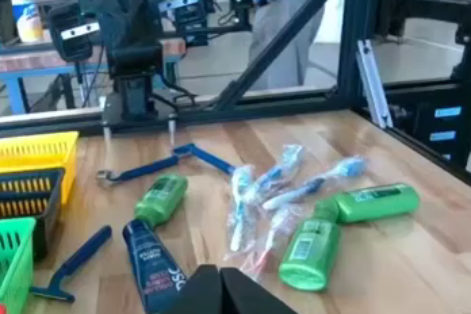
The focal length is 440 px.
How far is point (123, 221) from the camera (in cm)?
47.8
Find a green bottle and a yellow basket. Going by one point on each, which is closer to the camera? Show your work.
Green bottle: pixel (311, 253), depth ≈ 35.6 cm
Yellow basket: pixel (41, 152), depth ≈ 59.4 cm
Comparison: 35.6 < 59.4
Closer to the camera: green bottle
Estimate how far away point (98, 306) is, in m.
0.358
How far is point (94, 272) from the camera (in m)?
0.400
